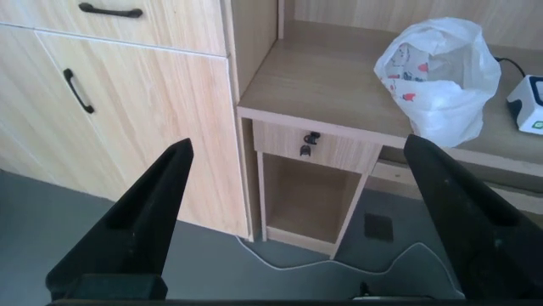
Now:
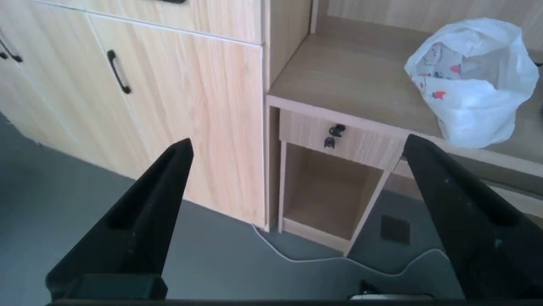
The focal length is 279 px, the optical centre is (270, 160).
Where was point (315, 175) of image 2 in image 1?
[295, 180]
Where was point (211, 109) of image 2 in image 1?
[181, 124]
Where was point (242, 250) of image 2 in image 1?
[227, 263]
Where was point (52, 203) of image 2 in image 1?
[18, 233]
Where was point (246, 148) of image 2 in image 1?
[221, 161]
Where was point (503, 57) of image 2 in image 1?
[466, 54]
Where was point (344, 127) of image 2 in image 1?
[318, 135]
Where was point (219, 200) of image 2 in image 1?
[199, 214]
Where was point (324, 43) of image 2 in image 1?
[293, 49]
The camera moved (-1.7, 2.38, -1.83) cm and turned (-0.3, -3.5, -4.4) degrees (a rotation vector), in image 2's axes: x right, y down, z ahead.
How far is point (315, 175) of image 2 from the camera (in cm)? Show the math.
Same point in image 1: (295, 180)
Lens distortion: small
Corrected for the turn = (295, 180) rotated by (0.3, 3.5, 4.4) degrees = (311, 181)
Shift in y = 181 - 175 = 6 px, too small to triangulate
Estimated depth: about 115.6 cm
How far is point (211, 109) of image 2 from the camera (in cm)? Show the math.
Same point in image 1: (181, 124)
Lens distortion: small
Corrected for the turn = (181, 124) rotated by (0.3, 3.5, 4.4) degrees = (202, 117)
Shift in x = 202 - 211 = -9 px, too small to triangulate
Estimated depth: about 71.3 cm
